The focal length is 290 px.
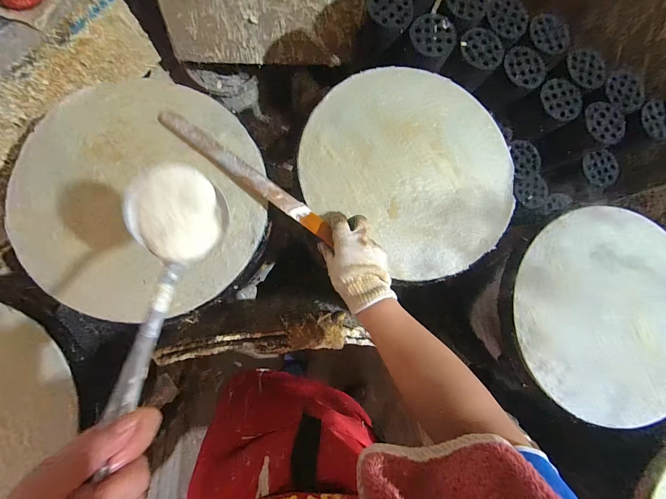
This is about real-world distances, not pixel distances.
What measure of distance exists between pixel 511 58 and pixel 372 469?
81.7 cm

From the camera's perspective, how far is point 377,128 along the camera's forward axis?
1.691ft

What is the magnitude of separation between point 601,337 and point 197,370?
4.337 feet

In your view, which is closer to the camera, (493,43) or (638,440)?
(638,440)

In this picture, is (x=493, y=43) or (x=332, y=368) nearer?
(x=493, y=43)

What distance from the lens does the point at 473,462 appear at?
8.47 inches

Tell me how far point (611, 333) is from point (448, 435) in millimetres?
429

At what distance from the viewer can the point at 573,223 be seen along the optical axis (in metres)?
0.527

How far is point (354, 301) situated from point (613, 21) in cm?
116.6

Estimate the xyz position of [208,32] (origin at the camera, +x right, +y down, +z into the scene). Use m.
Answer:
(-0.376, -0.655, 0.887)

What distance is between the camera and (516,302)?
518mm

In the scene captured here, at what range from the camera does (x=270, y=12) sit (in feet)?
2.795

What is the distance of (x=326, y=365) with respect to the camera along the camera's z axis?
125.6 cm

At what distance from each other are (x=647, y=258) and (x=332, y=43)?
3.096 feet

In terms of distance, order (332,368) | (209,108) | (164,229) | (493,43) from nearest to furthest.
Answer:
(164,229), (209,108), (493,43), (332,368)

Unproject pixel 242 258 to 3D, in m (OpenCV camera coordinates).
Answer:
(-0.146, 0.015, 0.475)

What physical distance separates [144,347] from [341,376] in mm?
1114

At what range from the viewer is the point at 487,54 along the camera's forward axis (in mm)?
647

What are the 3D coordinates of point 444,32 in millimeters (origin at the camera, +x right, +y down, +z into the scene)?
(239, -465, 630)

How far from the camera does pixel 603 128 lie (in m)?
0.648

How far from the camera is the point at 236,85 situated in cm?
103.1

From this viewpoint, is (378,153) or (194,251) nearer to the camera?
(194,251)

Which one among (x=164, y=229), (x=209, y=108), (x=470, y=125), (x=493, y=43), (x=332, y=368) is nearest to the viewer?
(x=164, y=229)
